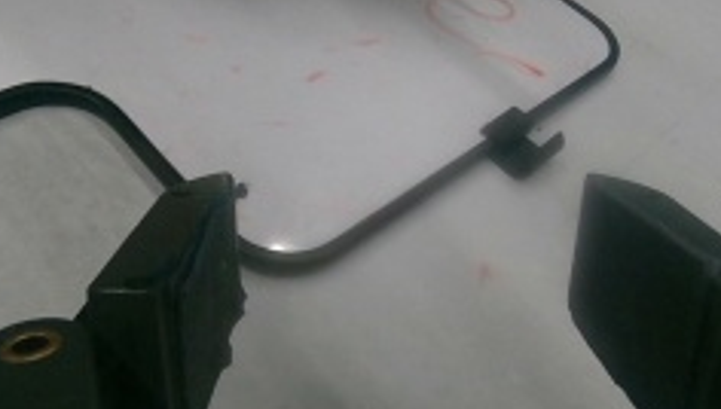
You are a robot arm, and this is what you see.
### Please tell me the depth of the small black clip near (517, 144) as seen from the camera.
0.189 m

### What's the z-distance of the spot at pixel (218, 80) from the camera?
0.182 m

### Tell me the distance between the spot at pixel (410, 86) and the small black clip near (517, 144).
0.035 m

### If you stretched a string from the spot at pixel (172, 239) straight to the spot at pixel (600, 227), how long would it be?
0.059 m

